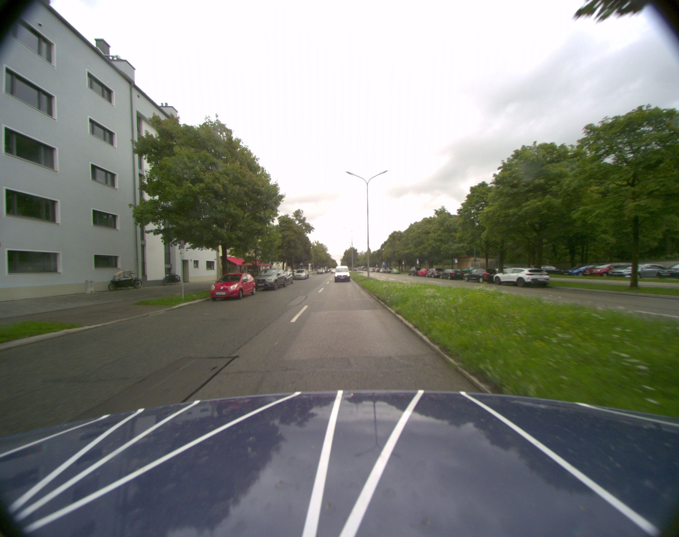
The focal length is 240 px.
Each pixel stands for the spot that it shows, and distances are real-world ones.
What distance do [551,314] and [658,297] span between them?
12472 mm

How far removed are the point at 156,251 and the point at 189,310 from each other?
14.1 meters

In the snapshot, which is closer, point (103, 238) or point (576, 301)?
point (576, 301)

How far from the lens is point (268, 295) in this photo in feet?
52.9

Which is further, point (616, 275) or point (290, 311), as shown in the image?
point (616, 275)

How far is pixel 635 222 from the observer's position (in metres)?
13.7

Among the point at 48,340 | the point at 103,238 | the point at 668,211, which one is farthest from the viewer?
the point at 103,238

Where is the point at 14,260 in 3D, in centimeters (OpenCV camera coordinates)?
(-1860, -60, 1358)

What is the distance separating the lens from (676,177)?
11215 mm

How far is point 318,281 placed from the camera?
2951 cm

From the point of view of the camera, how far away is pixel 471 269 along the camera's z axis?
5433 cm

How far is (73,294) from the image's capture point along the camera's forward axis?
13.9 metres

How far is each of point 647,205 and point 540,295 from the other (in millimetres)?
6226

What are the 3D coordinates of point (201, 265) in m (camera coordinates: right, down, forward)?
(-16.31, -0.70, 28.00)

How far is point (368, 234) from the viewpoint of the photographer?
22.4m

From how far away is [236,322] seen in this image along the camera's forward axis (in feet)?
26.1

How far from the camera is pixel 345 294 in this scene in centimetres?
1524

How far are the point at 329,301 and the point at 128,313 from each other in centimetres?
847

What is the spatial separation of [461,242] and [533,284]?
12863 millimetres

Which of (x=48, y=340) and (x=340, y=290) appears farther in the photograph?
(x=340, y=290)

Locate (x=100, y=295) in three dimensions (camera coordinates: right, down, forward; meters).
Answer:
(-14.43, 1.46, 14.35)

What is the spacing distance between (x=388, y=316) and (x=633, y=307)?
1098 centimetres

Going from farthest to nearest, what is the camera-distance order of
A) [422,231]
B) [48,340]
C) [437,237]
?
[422,231] > [437,237] > [48,340]
